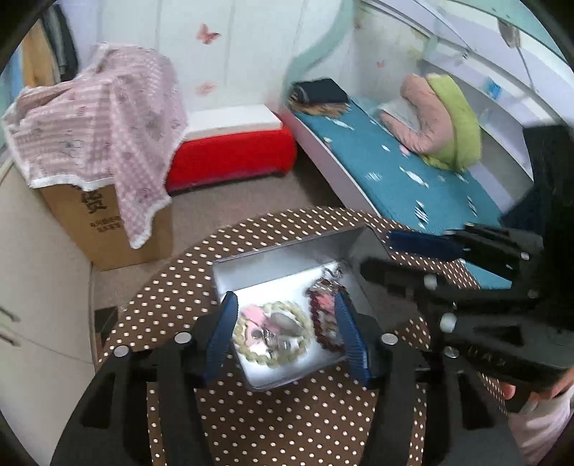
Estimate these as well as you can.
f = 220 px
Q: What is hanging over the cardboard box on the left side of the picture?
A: It is a light pink patterned cloth with a scalloped edge.
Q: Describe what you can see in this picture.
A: A black gripper reaches toward an open grey bin holding beaded jewellery, on a brown polka-dot surface in a room with a bed, a red and white box and a cloth draped over a cardboard box.
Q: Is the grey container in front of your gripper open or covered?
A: Open at the top
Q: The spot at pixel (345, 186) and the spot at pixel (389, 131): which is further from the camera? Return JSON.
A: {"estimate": "spot at pixel (389, 131)"}
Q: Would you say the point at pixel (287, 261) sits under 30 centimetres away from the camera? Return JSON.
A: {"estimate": true}
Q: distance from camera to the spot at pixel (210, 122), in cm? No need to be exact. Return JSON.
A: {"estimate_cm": 103}
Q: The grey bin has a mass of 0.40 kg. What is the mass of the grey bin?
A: 0.40 kg
